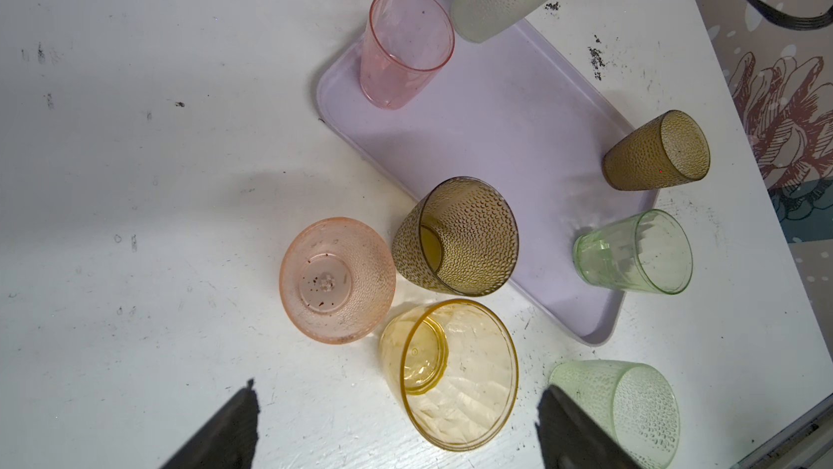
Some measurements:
- which is further from the gripper's fingertips, the dimpled translucent brown tumbler at [663, 157] or the shorter frosted tumbler at [623, 393]? choose one.
A. the shorter frosted tumbler
B. the dimpled translucent brown tumbler
- B
- Okay, so there's the shorter frosted tumbler at [623, 393]. Is the lilac tray at [510, 121] closer to the camera than that, or farther?
A. closer
B. farther
- B
- Relative to the dimpled translucent brown tumbler at [663, 157], tell me if the lilac tray at [510, 121] is right or left in the image.
A. right
B. left
- B
- The lilac tray at [510, 121] doesn't move. Which direction in the frame, up or down, does the shorter frosted tumbler at [623, 393] have to travel to reach it?
A. down
B. up
- B
